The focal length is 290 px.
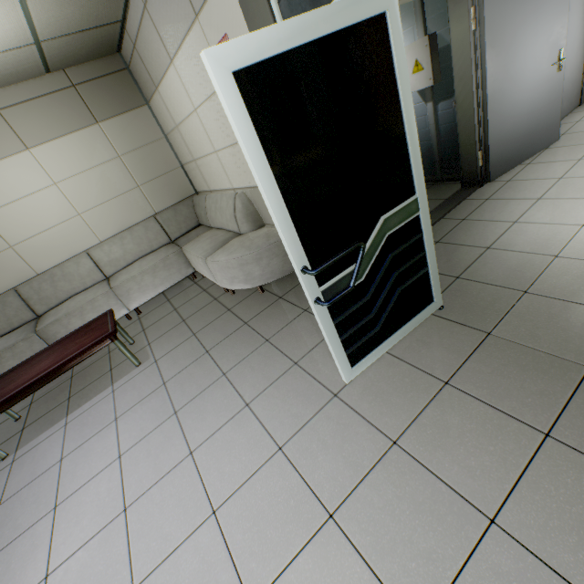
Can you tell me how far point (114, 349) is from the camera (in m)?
3.95

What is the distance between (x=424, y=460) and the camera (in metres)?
1.51

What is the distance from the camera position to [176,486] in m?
1.93

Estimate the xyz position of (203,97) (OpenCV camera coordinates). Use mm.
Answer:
(-984, -2154, 3229)

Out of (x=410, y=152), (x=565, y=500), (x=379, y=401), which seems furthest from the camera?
(x=379, y=401)

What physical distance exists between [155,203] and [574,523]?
5840 millimetres

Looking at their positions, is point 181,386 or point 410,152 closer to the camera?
point 410,152

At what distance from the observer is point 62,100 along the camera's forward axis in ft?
13.7

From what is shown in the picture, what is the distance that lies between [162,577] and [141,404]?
151 centimetres

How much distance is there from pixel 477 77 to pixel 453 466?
381 cm

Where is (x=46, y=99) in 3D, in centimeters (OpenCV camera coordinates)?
(-343, -268, 407)

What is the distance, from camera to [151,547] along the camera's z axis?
1.68 metres

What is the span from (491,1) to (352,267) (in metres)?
3.29

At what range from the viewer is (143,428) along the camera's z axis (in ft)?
8.18

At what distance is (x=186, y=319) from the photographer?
3.86m

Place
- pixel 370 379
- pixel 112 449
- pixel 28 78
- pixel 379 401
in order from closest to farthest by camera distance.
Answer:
pixel 379 401, pixel 370 379, pixel 112 449, pixel 28 78

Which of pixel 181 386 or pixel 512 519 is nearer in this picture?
pixel 512 519

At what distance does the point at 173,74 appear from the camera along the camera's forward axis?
11.3ft

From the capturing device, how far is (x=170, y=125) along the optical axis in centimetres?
454

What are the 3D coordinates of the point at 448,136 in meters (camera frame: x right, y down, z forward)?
(2.12, -2.11, 3.95)

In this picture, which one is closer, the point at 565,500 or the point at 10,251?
the point at 565,500

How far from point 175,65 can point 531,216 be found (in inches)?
161

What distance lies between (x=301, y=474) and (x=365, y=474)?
1.21 ft
